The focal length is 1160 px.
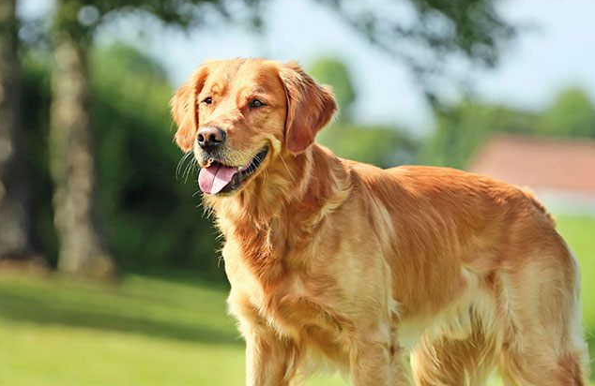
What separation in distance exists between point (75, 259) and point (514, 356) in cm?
1601

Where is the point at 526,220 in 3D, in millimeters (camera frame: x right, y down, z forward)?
(1395, 170, 7141)

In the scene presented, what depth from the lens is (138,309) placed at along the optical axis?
1909cm

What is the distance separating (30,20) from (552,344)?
13.8 meters

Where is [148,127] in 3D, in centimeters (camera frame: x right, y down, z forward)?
(-332, -146, 2570)

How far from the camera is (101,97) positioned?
2515 cm

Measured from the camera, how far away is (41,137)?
24.7m

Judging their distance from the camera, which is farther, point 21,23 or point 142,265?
point 142,265

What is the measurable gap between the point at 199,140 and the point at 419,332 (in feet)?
6.15

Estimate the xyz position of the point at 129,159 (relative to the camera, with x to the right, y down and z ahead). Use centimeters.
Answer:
(-369, -73, 2520)

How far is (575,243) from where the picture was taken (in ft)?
127

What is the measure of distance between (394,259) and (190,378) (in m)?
7.11

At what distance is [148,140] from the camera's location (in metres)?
25.7

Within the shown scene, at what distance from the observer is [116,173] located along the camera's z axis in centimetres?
2490

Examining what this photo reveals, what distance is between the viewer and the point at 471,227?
22.9 ft

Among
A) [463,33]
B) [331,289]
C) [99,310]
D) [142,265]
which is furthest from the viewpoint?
[142,265]

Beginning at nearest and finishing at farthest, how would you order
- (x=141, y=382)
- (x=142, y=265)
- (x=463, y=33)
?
(x=141, y=382) < (x=463, y=33) < (x=142, y=265)

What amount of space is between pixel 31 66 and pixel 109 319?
9.48 metres

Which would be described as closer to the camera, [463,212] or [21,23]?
[463,212]

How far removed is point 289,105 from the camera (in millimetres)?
6287

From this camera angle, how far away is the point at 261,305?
619 cm

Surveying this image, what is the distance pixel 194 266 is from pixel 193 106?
20503 millimetres

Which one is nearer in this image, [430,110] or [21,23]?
[21,23]
